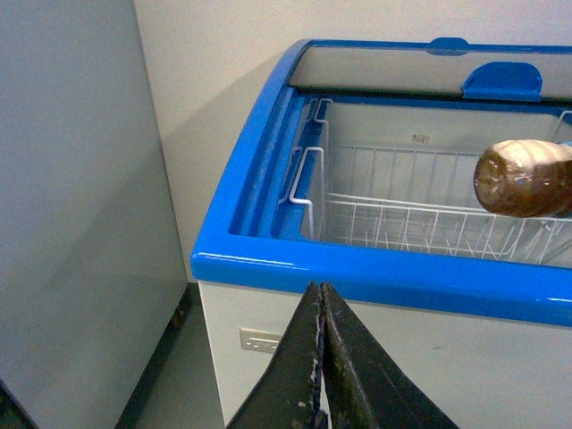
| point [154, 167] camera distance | 32.7 in |
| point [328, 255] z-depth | 9.2 in |
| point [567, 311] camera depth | 8.1 in |
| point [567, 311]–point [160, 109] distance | 31.5 in |
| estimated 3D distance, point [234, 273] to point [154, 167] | 26.4 in |
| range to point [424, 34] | 25.7 in |
